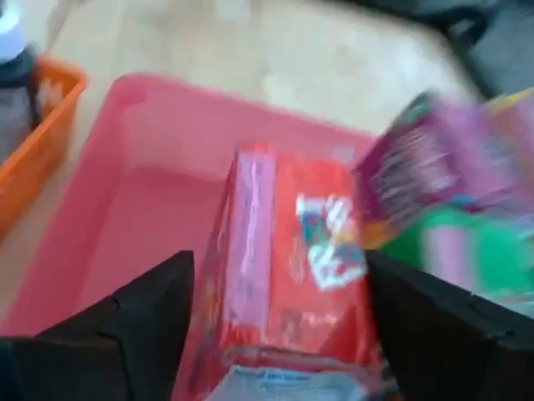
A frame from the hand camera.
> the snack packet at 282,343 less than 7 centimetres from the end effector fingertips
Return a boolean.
true
